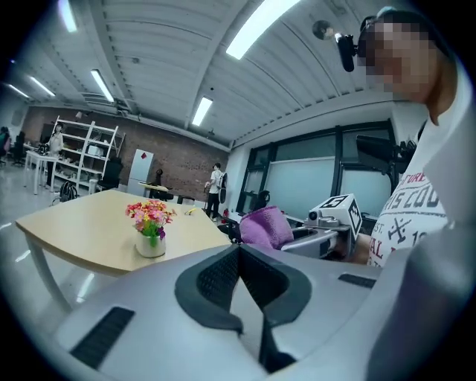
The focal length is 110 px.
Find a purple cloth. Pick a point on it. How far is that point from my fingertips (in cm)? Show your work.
Where the fingertips would meet: pixel (246, 241), depth ~ 11.0 cm
Purple cloth: pixel (265, 226), depth ~ 14.9 cm
Ahead = object depth - fingertip depth = 14.9 - 11.0 = 3.9 cm
Right of the fingertips ~ 2.9 cm
Down from the fingertips ~ -0.3 cm
Straight-line distance = sqrt(ahead**2 + right**2 + down**2) = sqrt(3.9**2 + 2.9**2 + (-0.3)**2) = 4.9 cm
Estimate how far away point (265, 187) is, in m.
2.97
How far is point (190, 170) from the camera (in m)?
3.94
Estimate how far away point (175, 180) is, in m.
3.70
